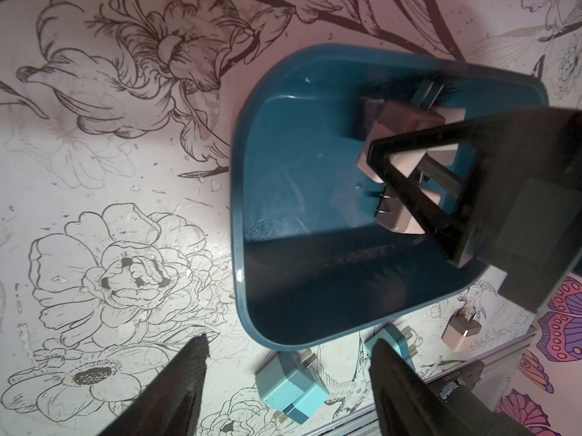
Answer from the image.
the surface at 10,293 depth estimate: 15 centimeters.
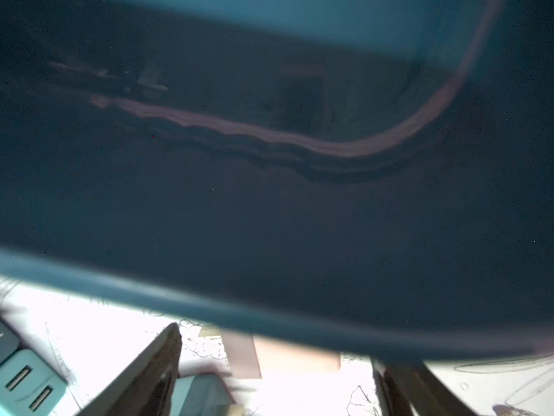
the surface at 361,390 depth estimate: 13 centimeters.
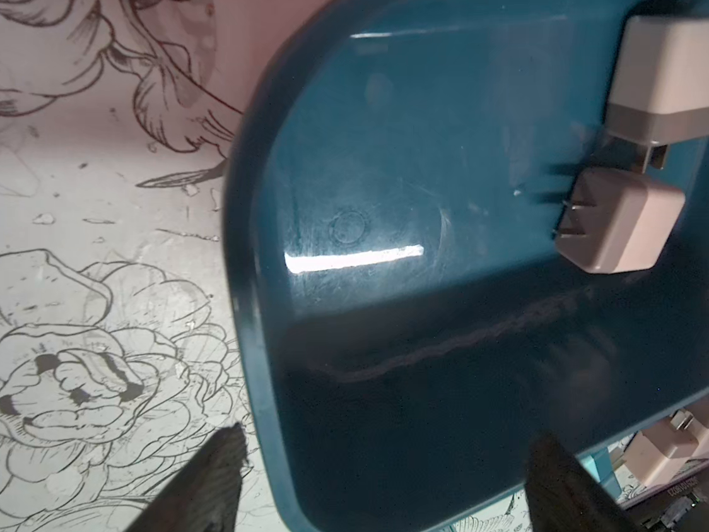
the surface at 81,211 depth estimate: 13 centimeters.
